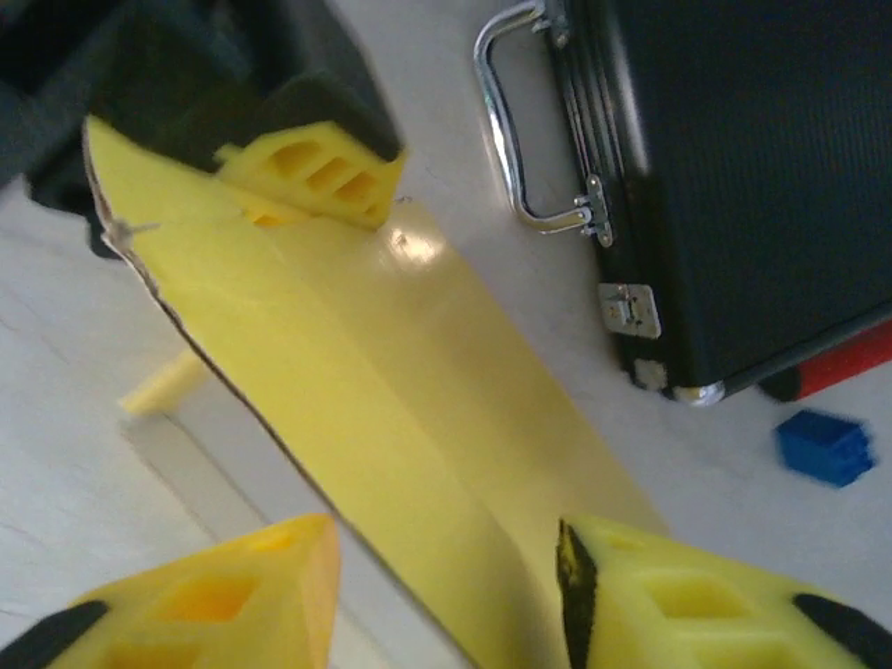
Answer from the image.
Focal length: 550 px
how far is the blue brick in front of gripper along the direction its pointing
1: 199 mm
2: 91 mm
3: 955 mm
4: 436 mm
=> 1
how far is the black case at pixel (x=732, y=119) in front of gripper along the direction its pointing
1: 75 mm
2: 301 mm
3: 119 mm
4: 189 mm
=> 4
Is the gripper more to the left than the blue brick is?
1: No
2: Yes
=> 2
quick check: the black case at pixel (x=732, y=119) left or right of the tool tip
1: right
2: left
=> 1
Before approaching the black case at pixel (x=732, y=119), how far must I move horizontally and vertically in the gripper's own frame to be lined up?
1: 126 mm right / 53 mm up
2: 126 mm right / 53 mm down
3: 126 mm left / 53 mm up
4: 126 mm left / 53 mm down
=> 1
